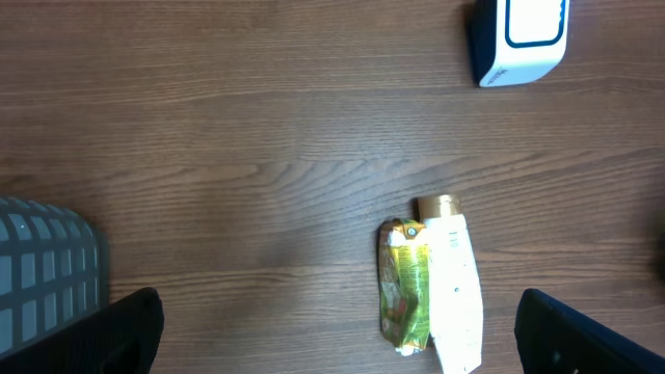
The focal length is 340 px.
* **the grey basket at <54, 264> camera depth:** 0.280m
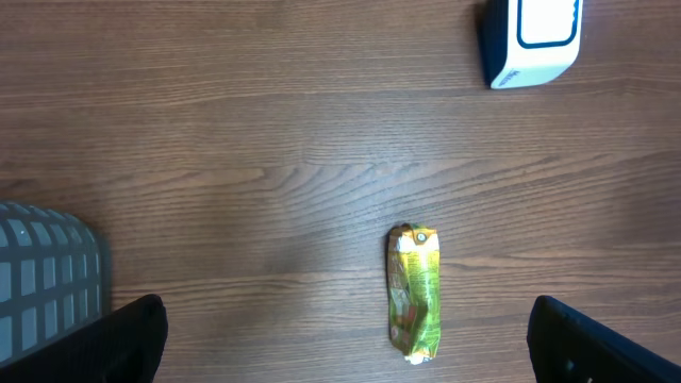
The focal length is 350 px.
* **the grey basket at <55, 270> camera depth:** 0.281m
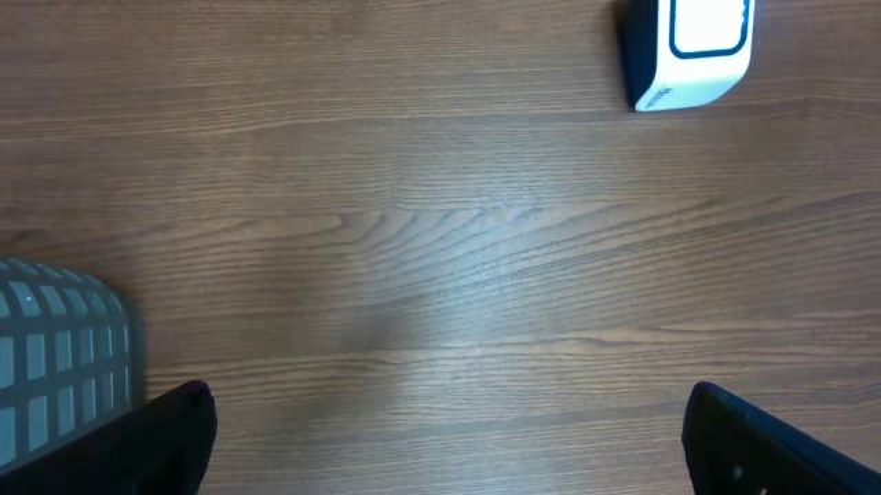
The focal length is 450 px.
* **the grey basket at <72, 349> camera depth:** 0.281m
